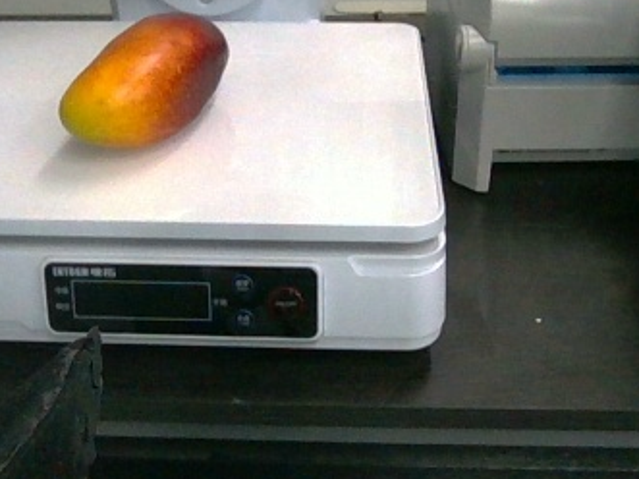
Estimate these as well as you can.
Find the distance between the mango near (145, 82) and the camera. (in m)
0.402 metres

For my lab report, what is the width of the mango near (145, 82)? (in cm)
5.9 centimetres

